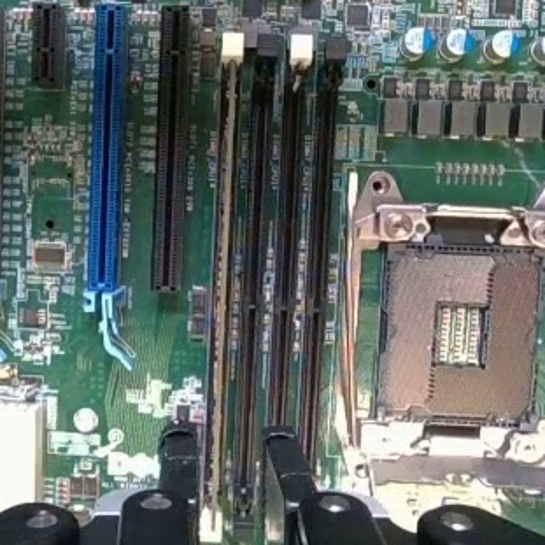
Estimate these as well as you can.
Edge to edge, how wide is the bare processor socket? Measure in cm.
The width of the bare processor socket is 4.9 centimeters.
Please report the distance between the lens and the bare processor socket. Measure in cm.
The distance from the camera to the bare processor socket comes out to 22.3 centimeters.
How far into the scene is the ram, counting from the camera? Measure in cm.
In this image, the depth of the ram is roughly 22.4 centimeters.
